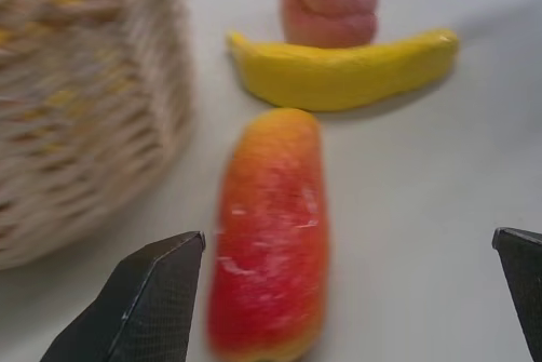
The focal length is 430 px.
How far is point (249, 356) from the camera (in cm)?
14.2
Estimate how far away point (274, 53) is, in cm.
24.2
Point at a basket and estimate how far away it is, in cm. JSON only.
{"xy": [71, 108], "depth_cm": 13.1}
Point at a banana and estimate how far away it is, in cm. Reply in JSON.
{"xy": [290, 76], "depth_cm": 24.4}
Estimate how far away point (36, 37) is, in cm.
10.8
